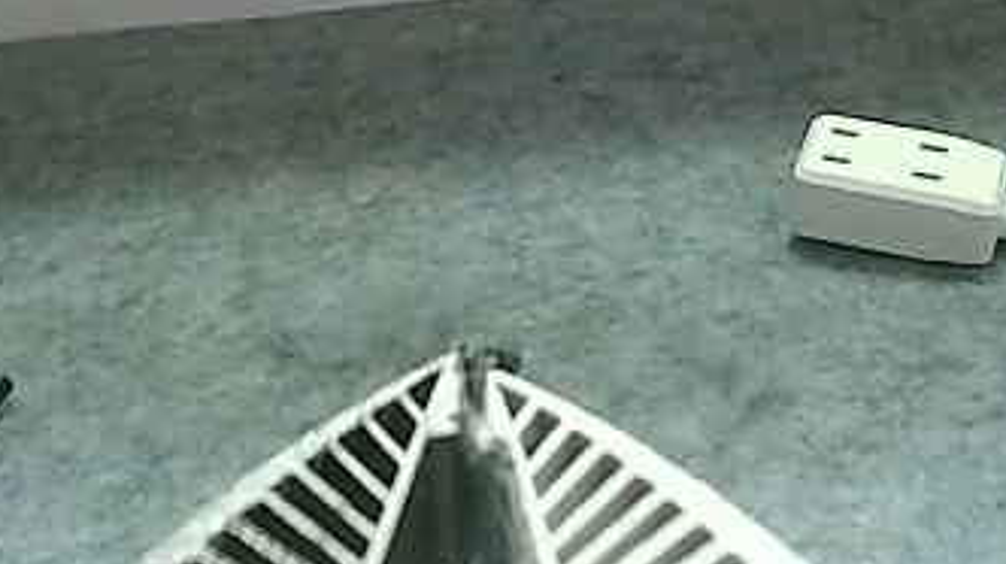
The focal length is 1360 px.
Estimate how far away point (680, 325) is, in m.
0.324
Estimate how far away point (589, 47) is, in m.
0.437
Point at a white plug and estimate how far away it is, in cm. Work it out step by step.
Position in the image: (871, 186)
Edges: (900, 256), (924, 131)
Apparent size = sqrt((924 - 900)^2 + (256 - 131)^2) = 127 px
Physical size: about 3.2 cm
Depth = focal length * physical size / apparent size = 1360 * 3.2 / 127 = 34.3 cm
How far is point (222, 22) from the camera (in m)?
0.483
